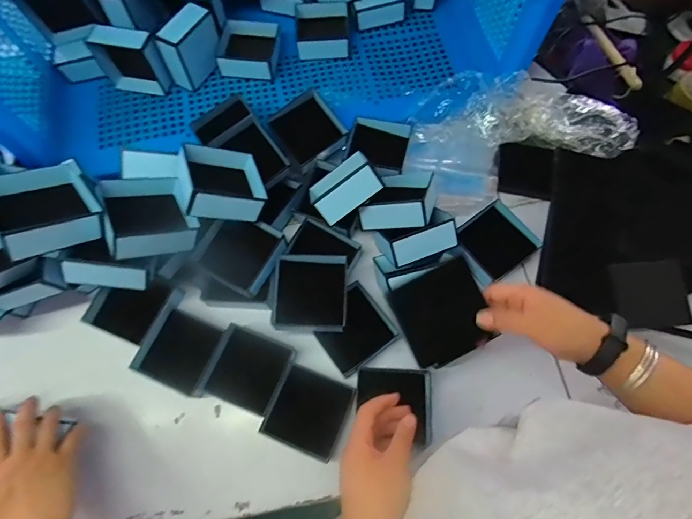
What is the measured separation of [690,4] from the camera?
2.703ft

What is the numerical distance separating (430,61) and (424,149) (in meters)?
0.20

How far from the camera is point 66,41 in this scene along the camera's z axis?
739mm

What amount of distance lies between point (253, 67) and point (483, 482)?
28.42 inches

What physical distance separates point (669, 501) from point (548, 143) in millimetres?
615

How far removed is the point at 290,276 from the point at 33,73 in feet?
1.86

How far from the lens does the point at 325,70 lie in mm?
758

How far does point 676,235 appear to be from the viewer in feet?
2.19

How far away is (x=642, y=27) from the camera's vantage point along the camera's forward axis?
80.4cm

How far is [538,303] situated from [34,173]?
59.5cm

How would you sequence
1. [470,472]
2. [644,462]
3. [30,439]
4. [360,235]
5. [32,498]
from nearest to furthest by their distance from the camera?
1. [644,462]
2. [470,472]
3. [32,498]
4. [30,439]
5. [360,235]

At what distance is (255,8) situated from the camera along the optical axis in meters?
0.81

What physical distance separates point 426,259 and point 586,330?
227mm

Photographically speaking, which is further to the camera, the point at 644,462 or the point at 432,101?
the point at 432,101

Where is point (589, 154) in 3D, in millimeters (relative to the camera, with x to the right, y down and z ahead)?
(403, -173, 672)

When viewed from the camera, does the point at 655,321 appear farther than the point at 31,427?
Yes

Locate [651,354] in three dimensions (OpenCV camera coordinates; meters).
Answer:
(0.285, 0.089, 0.380)

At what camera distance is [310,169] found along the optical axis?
663mm

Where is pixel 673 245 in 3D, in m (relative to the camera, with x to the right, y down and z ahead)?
(0.534, -0.022, 0.663)

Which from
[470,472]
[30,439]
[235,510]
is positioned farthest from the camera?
[235,510]

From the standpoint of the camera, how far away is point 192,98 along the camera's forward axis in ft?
2.43

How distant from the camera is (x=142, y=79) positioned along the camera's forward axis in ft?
2.46

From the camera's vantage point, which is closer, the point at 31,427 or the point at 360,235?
the point at 31,427
